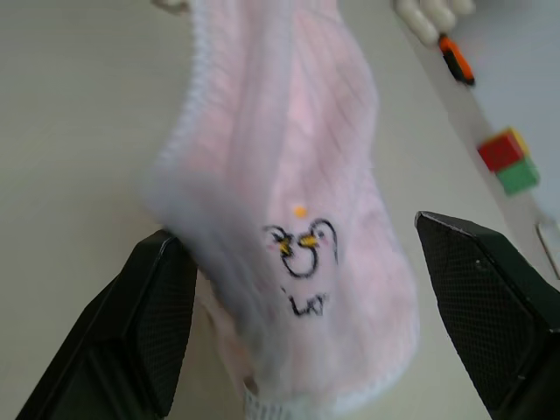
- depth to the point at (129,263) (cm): 7.0
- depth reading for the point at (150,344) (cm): 6.3
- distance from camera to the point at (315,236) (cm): 14.1
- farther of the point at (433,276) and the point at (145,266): point at (433,276)
